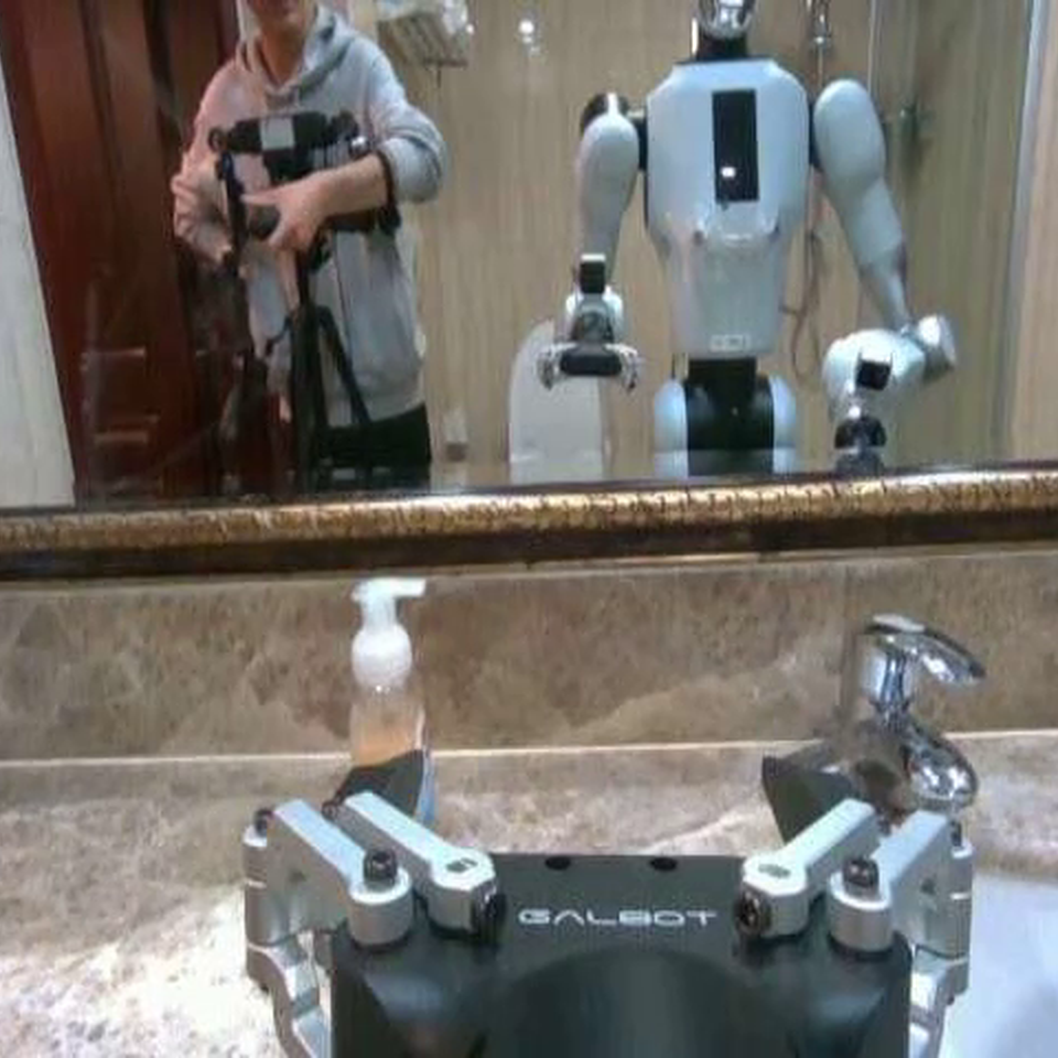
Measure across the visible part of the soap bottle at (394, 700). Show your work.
True size: about 4.5 cm
Edge pixels: (354, 702), (423, 700)
Size in pixels = sqrt((423 - 354)^2 + (702 - 700)^2) = 69 px
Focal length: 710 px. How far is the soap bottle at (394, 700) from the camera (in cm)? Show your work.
Depth = focal length * true size / size in pixels = 710 * 4.5 / 69 = 46.3 cm
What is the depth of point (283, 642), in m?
0.58
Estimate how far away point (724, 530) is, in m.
0.55
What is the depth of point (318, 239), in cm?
137.9
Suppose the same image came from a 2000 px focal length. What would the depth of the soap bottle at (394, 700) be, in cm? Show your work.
Depth = focal length * true size / size in pixels = 2000 * 4.5 / 69 = 130.4 cm
